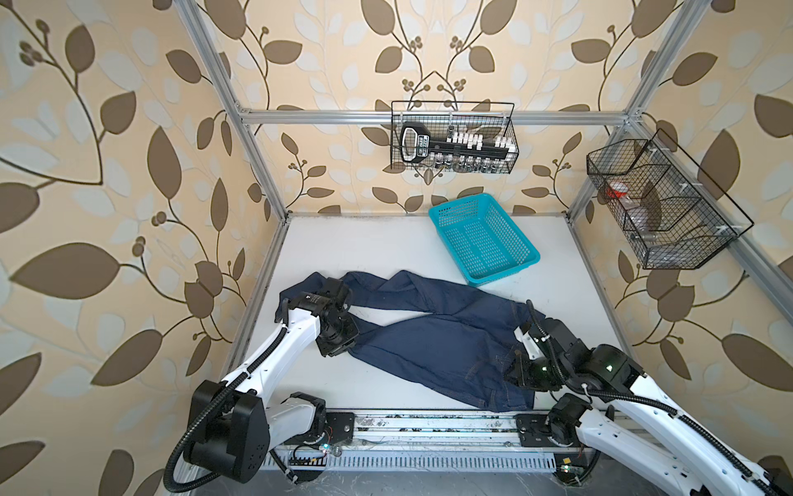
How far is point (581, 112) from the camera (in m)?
0.931
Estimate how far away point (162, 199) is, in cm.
67.9
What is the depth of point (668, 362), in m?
0.815
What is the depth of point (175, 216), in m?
0.711
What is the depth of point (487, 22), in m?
0.760
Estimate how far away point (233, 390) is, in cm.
42.3
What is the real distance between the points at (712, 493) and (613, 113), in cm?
92.6
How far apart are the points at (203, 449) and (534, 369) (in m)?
0.586
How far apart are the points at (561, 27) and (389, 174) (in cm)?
64.1
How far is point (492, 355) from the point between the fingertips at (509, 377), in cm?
7.2
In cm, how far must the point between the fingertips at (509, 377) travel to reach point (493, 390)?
8.1
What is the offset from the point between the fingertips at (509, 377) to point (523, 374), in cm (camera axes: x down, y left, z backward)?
-4.8, 0.4, 9.9
